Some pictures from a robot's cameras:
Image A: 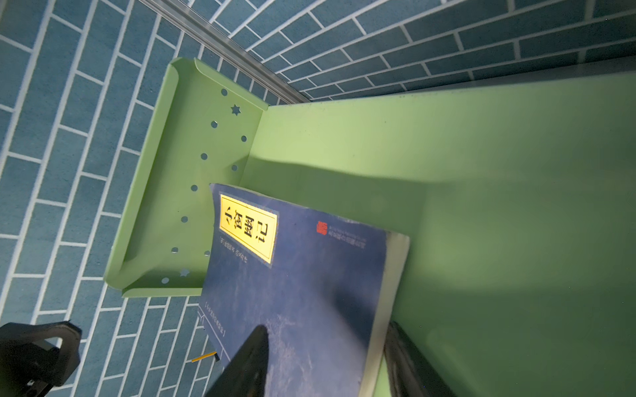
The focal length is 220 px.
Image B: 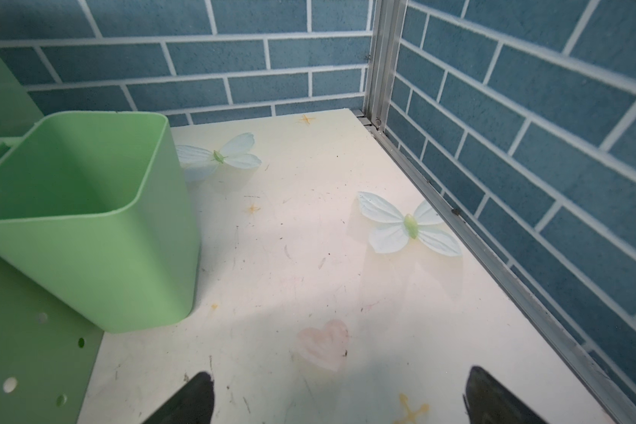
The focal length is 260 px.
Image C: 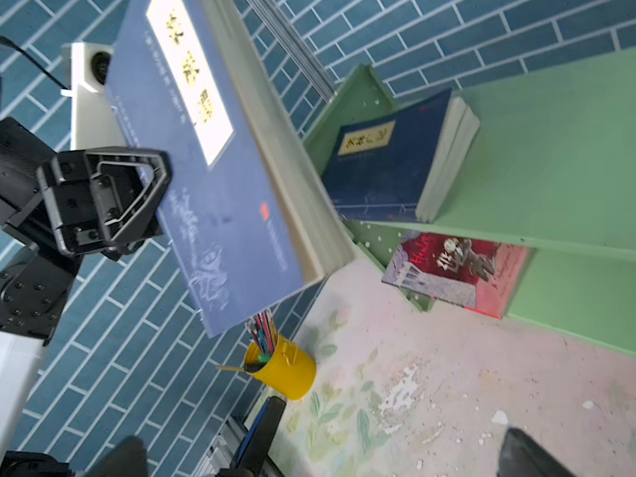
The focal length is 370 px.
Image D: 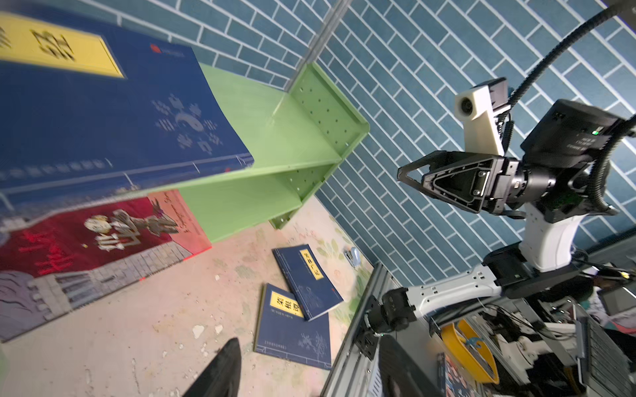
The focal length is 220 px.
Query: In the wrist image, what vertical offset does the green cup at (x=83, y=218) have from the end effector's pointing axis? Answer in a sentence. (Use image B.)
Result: Relative to where the jaws point in the wrist view, the green cup at (x=83, y=218) is 1.9 inches up.
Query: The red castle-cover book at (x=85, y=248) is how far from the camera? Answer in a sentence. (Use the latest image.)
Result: The camera sees the red castle-cover book at (x=85, y=248) at a depth of 9.4 inches.
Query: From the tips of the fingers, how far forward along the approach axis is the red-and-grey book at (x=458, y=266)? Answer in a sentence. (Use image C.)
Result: Depth-wise, along the approach, the red-and-grey book at (x=458, y=266) lies in front of the fingers by 14.3 inches.
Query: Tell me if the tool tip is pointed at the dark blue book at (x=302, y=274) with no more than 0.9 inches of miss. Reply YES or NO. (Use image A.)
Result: YES.
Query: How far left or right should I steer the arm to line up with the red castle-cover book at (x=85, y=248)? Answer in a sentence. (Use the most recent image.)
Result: In the left-right direction, the red castle-cover book at (x=85, y=248) is displaced from the claw by 9.3 inches left.
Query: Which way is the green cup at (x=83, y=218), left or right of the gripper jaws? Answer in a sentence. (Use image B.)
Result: Relative to the gripper, the green cup at (x=83, y=218) is on the left.
